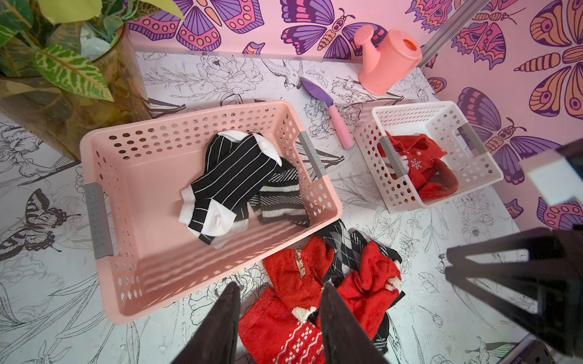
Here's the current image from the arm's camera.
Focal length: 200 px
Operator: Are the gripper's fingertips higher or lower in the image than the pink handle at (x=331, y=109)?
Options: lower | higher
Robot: lower
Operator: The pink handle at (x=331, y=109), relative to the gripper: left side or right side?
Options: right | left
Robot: right
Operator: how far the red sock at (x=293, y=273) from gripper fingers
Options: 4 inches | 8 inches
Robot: 8 inches
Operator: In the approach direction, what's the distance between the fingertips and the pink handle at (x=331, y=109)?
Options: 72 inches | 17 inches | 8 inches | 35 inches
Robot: 17 inches
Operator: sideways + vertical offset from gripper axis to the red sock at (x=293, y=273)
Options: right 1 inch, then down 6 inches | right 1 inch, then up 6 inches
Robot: right 1 inch, then down 6 inches
